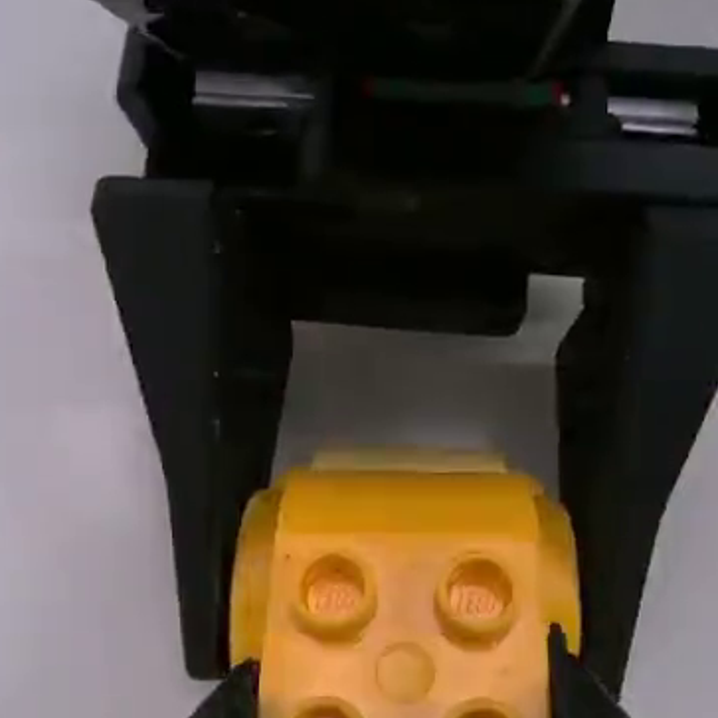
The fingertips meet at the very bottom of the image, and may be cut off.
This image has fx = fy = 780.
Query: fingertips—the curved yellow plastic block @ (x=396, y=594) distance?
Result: Approx. 0.016 m.
